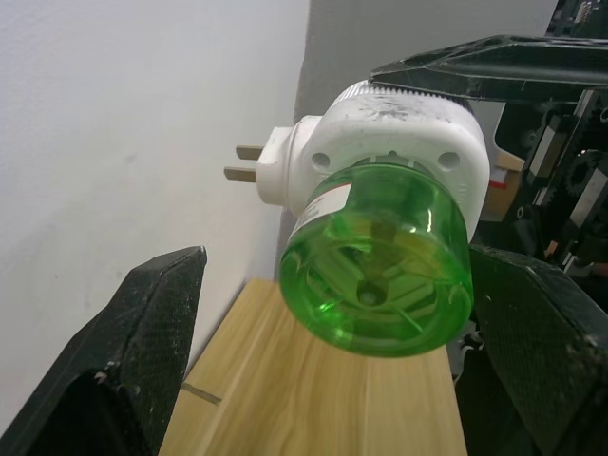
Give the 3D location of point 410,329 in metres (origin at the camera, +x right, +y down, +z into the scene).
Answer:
(0.024, 0.024, 0.085)

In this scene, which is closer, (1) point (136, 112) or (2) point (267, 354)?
(1) point (136, 112)

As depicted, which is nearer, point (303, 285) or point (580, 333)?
point (580, 333)

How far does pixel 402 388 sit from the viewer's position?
418mm

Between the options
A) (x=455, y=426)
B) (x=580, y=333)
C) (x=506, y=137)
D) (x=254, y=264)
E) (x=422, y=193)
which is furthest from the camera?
(x=254, y=264)

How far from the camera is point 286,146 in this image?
10.7cm

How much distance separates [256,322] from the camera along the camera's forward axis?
1.600ft

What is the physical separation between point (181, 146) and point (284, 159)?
8.41 inches

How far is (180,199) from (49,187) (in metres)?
0.133

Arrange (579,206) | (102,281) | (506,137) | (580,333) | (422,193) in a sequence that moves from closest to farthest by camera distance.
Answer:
(580,333) → (422,193) → (579,206) → (506,137) → (102,281)

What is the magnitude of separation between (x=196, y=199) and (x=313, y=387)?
0.235 m

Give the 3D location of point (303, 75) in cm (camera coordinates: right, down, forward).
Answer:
(-0.1, -24.8, 61.9)

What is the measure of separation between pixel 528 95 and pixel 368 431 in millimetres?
353

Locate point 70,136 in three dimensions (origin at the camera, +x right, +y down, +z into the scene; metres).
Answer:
(-0.117, -0.045, 0.186)

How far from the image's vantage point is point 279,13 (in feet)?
1.492

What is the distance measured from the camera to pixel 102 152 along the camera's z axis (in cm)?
21.0

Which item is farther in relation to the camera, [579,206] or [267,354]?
[267,354]

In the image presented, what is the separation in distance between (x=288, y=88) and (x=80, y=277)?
1.432 feet

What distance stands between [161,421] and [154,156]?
22.4 cm

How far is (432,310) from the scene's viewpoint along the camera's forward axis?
0.081m

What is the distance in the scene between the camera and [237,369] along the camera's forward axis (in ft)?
1.361

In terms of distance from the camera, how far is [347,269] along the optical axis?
81 mm

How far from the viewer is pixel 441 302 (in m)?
0.079
